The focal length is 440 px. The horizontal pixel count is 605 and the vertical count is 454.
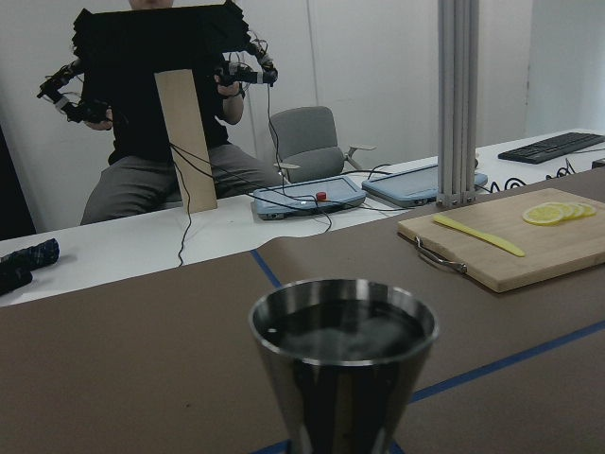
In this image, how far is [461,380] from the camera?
1.317 ft

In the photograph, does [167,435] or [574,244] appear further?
[574,244]

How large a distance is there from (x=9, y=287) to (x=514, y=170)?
1375mm

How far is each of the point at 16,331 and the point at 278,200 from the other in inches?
29.90

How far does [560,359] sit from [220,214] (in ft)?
3.23

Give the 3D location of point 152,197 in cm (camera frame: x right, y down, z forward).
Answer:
(-50.4, -10.8, 147.4)

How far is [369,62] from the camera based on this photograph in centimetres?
275.0

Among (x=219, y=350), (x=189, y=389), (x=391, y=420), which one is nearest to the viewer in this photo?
(x=391, y=420)

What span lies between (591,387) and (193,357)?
0.38m

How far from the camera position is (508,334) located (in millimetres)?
457

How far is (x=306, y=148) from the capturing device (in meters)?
2.54

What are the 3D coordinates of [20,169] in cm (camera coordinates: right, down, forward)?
(-142.1, -30.0, 220.3)

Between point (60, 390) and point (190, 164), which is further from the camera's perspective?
point (190, 164)

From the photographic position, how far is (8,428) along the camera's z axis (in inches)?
15.74

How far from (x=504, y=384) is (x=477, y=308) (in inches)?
4.90

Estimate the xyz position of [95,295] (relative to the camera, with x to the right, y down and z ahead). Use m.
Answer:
(-0.298, 0.095, 0.633)

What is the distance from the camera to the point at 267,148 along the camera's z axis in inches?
105.11

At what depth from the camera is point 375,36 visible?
2715 mm

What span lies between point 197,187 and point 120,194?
0.29 m

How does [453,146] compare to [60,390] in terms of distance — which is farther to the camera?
[453,146]

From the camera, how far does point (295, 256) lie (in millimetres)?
683

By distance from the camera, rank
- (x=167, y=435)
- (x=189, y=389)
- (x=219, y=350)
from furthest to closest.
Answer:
1. (x=219, y=350)
2. (x=189, y=389)
3. (x=167, y=435)

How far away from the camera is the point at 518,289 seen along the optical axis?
53.4 cm
